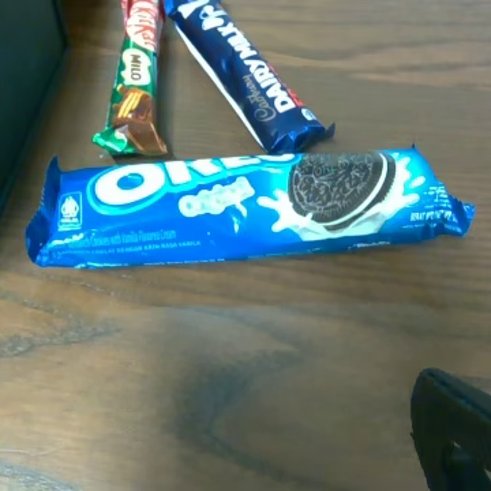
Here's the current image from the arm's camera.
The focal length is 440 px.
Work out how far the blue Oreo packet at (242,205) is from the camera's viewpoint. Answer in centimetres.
~18.4 cm
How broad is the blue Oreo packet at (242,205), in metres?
~0.044 m
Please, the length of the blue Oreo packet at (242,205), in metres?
~0.180 m
